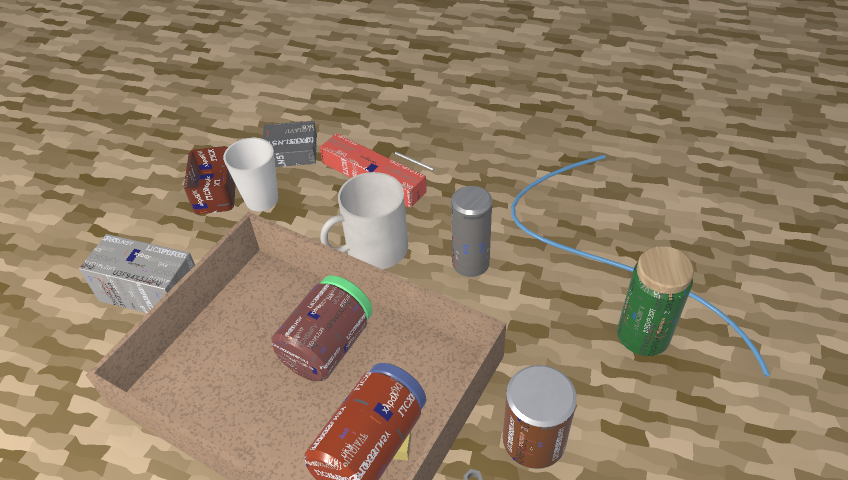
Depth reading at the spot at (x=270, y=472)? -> 830 mm
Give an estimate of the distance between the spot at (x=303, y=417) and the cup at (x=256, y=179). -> 368 mm
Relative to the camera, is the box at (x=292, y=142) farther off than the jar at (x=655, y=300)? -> Yes
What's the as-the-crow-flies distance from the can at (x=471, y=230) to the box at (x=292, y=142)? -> 395 mm
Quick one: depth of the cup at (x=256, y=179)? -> 1056 mm
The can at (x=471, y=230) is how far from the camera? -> 935 mm
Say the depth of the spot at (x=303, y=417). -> 875 mm
